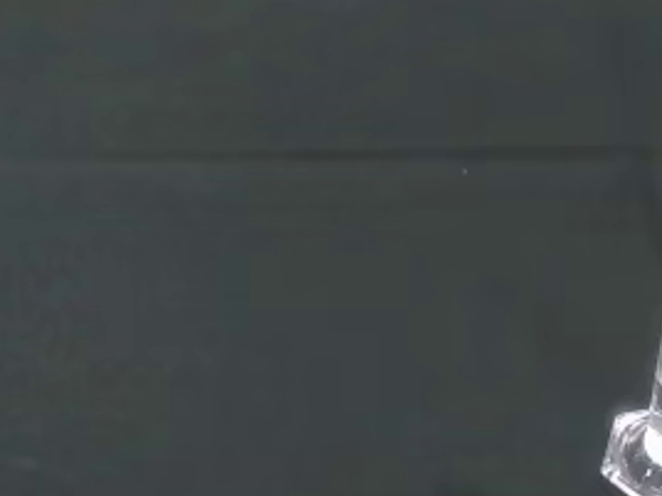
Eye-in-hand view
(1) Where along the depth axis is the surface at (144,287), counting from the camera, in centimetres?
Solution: 72.9
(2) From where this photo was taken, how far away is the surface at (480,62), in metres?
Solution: 0.864
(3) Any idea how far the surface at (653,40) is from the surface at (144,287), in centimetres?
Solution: 34.5
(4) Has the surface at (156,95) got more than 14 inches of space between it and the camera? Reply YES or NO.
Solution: YES
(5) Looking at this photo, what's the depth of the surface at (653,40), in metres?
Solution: 0.875
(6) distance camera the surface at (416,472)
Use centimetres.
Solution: 63.8
